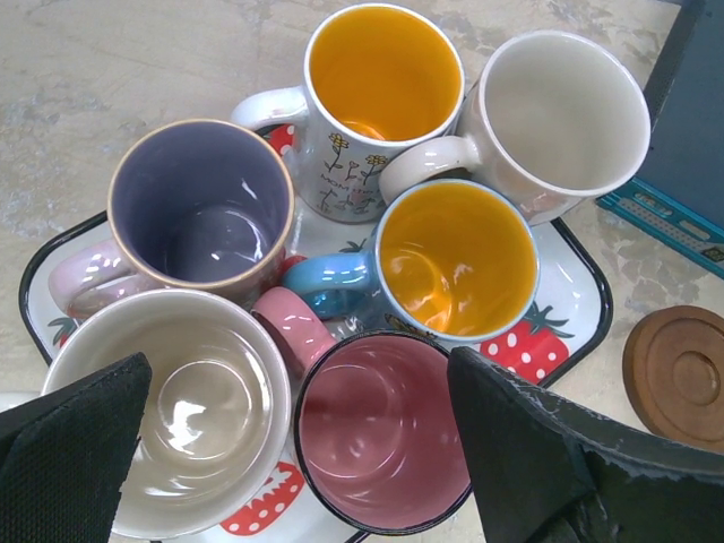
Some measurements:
To slide the purple-lined cup @ (201, 187) away from the centre of the photo, which side of it should you push on, right or left?
Answer: right
If the image were rotated 180 degrees, which side of the purple-lined cup @ (201, 187) would the pink cup @ (381, 460) be on, left or right?
Answer: left
